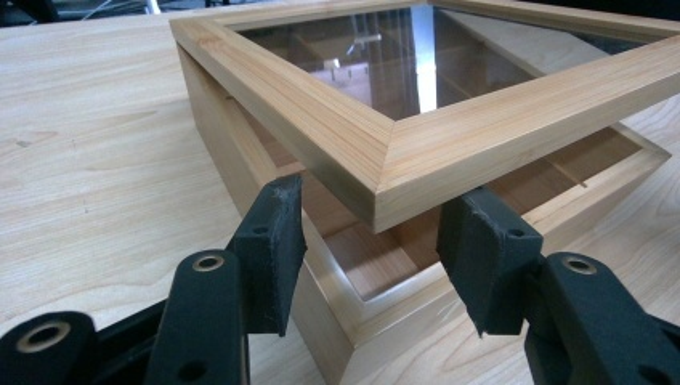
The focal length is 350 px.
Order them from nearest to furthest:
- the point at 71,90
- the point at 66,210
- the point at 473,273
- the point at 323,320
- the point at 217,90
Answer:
1. the point at 473,273
2. the point at 323,320
3. the point at 217,90
4. the point at 66,210
5. the point at 71,90

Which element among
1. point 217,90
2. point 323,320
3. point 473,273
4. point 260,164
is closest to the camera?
point 473,273

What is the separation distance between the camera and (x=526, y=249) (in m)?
0.070

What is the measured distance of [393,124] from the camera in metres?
0.096

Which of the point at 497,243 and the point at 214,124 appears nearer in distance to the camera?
the point at 497,243

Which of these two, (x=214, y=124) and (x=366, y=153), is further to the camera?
(x=214, y=124)

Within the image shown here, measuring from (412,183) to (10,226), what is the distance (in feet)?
0.840

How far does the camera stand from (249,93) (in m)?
0.123

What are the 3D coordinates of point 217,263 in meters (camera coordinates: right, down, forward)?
(-0.024, 0.014, 0.069)

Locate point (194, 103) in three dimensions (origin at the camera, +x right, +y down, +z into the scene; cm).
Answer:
(-10.5, -6.4, 25.0)

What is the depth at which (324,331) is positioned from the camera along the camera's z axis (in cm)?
13.9

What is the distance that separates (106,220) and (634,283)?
0.348m

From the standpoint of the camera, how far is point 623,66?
0.137 metres

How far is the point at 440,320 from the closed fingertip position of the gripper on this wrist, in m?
0.092

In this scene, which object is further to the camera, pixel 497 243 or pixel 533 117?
pixel 533 117

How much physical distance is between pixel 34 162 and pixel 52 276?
10.2 cm

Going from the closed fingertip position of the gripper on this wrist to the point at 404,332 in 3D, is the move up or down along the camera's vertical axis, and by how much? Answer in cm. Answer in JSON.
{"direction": "down", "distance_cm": 5.0}

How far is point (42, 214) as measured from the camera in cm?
21.9

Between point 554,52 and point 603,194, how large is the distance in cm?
8.8

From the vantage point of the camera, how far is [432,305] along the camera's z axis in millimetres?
134

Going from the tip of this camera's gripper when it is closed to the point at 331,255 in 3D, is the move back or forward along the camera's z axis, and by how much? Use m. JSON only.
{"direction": "forward", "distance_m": 0.019}

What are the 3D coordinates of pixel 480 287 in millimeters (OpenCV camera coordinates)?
(32, 21, 78)

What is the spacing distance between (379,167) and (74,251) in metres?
0.213

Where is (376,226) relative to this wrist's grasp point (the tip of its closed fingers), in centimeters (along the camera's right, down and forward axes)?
(-0.2, 0.0, -3.8)

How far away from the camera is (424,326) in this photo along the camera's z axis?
16.1 centimetres

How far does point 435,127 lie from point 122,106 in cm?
29.8

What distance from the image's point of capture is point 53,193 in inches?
9.05
